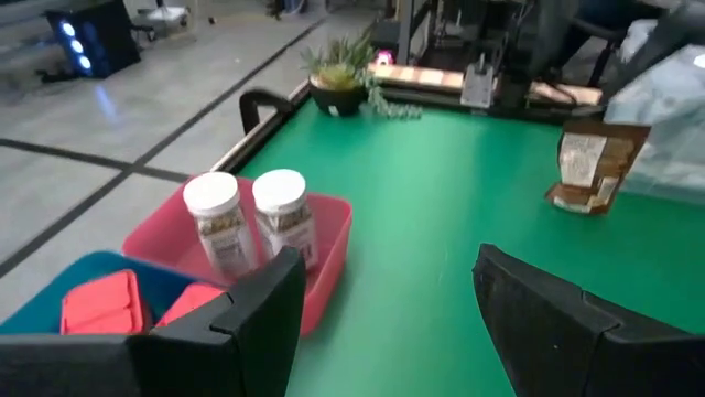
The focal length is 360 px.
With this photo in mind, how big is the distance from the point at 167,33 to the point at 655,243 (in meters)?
4.429

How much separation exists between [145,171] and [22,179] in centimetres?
67.4

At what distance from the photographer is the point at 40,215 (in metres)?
1.744

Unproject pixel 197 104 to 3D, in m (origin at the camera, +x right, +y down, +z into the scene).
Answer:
(-1.180, -0.725, 2.656)

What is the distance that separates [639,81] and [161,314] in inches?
23.85

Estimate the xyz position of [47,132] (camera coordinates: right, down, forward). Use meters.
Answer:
(-2.050, -0.455, 2.353)

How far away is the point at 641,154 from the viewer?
17.70 inches

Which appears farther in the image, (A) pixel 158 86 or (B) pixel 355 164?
(A) pixel 158 86

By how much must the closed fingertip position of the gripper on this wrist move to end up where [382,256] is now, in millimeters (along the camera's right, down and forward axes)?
(20, 43, 293)

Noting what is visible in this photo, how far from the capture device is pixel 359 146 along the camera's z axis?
57.5 cm

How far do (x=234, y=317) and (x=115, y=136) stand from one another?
277.4cm

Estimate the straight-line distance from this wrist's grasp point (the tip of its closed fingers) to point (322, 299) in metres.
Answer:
0.219

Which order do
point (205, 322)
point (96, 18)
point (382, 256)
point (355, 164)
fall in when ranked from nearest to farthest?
point (205, 322) → point (382, 256) → point (355, 164) → point (96, 18)

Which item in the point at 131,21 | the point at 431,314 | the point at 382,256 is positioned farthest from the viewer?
the point at 131,21

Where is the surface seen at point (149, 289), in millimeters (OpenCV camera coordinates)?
(-192, 82, 331)

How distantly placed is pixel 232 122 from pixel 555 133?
2.221m

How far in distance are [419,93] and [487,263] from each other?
65.8 cm

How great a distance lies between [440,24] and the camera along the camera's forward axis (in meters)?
3.287

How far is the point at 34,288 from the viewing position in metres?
1.420

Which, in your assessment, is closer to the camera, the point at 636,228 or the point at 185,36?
the point at 636,228

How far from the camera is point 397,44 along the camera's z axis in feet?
7.334

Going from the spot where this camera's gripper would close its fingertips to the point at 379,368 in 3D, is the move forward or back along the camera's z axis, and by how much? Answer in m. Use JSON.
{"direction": "forward", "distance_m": 0.192}

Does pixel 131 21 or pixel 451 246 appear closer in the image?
pixel 451 246

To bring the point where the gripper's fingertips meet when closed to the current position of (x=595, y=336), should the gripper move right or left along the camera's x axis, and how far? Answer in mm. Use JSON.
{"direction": "right", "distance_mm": 29}

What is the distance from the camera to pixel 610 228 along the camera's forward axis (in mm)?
430

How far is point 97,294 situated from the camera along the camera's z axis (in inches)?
10.26

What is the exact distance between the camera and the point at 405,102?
2.255ft
